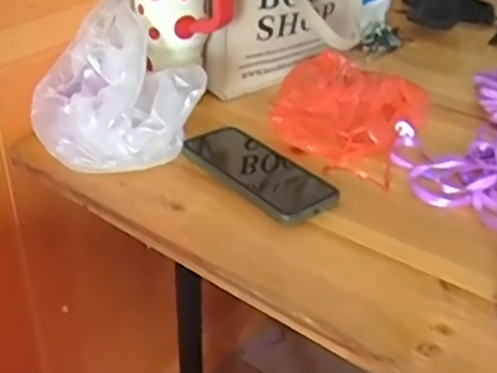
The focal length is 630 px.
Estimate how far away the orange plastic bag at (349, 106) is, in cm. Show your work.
Opposite edges: (287, 75), (420, 127)
Real size ~ 16.2 cm
Apparent size = sqrt((420 - 287)**2 + (127 - 75)**2) = 143 px
Depth = focal length * real size / apparent size = 630 * 16.2 / 143 = 71.4 cm
